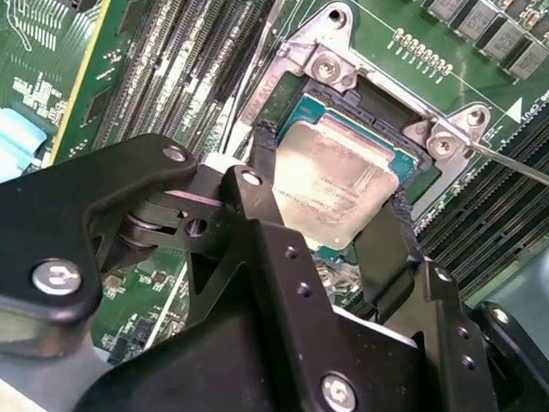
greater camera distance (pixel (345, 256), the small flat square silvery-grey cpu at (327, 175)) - Pixel (345, 256)
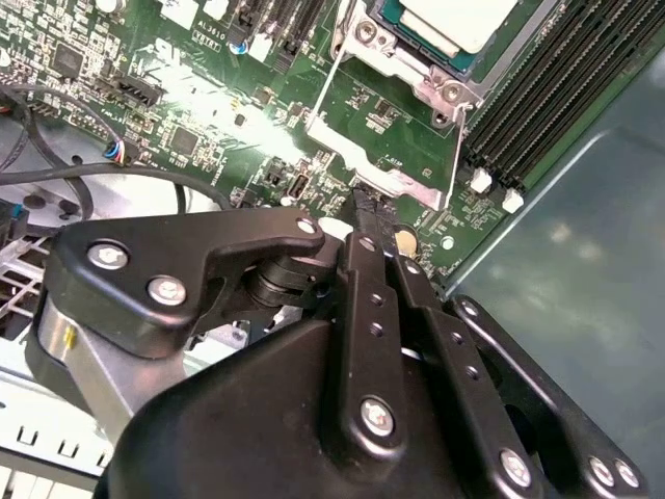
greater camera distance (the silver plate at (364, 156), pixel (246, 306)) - The silver plate at (364, 156)
